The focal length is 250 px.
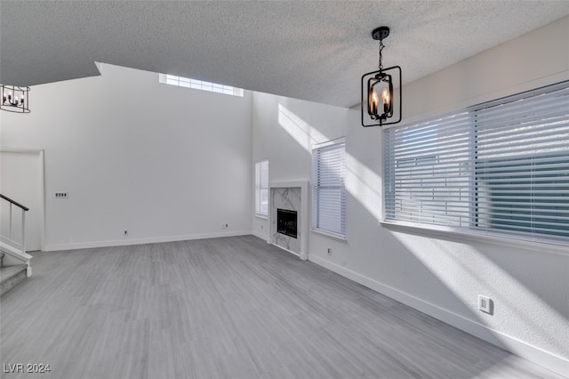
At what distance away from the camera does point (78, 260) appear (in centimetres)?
478

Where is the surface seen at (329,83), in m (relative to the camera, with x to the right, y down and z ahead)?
(0.53, -1.25, 2.93)

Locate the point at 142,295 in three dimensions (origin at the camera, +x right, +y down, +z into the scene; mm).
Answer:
(-1830, 1371, 3203)

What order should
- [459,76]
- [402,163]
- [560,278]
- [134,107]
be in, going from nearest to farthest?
1. [560,278]
2. [459,76]
3. [402,163]
4. [134,107]

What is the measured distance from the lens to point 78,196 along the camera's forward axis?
563cm

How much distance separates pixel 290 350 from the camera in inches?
82.6

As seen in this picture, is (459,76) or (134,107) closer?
(459,76)

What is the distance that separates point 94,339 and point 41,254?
4.45 m

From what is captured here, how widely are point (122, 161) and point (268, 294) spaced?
508 cm

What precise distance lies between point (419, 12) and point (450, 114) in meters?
1.21

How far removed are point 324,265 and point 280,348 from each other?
233 centimetres

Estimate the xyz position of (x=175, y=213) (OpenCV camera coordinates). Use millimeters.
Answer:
(-2862, 619, 6523)

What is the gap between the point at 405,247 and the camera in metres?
2.92

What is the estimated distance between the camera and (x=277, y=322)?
2551 millimetres

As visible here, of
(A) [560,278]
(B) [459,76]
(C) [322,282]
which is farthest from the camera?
(C) [322,282]

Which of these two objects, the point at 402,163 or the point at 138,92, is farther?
the point at 138,92

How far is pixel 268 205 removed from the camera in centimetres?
630

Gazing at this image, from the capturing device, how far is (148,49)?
2.20 m

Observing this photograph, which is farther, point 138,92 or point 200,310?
point 138,92

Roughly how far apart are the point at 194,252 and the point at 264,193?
96.5 inches

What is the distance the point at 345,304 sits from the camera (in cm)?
293

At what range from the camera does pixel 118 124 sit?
597 centimetres

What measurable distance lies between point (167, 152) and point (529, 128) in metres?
6.70
